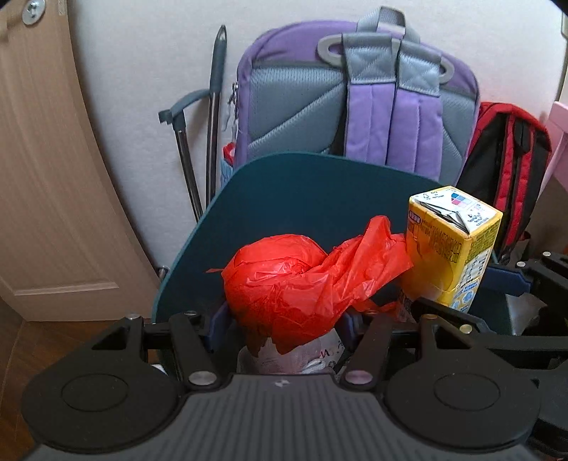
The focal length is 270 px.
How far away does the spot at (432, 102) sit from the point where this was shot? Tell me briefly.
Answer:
The z-distance from the camera to the spot at (432, 102) is 0.212m.
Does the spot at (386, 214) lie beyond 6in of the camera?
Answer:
yes
